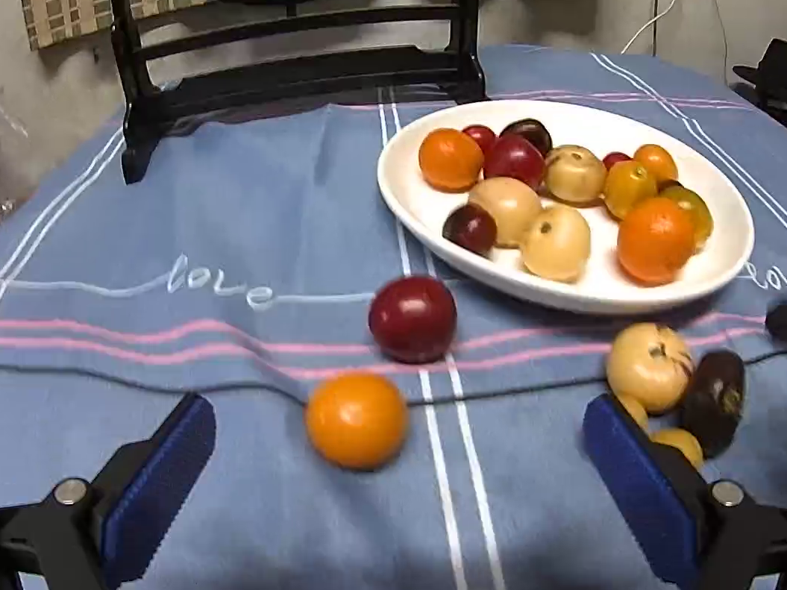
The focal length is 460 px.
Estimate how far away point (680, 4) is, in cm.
92.8
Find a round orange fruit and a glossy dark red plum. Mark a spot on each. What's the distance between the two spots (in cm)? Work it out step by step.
Round orange fruit: at (355, 421), depth ≈ 15.5 cm
Glossy dark red plum: at (413, 318), depth ≈ 19.4 cm
Gap across the image ≈ 3.9 cm
Depth gap = 19.4 - 15.5 = 3.9 cm
Distance = √(gap across the image² + depth gap²) = √(3.9² + 3.9²) = 5.5 cm
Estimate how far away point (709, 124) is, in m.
0.395
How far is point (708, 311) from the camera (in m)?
0.218
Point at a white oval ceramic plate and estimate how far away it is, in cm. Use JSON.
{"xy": [585, 292], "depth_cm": 18.8}
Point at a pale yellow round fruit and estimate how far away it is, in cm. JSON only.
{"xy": [650, 368], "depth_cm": 16.8}
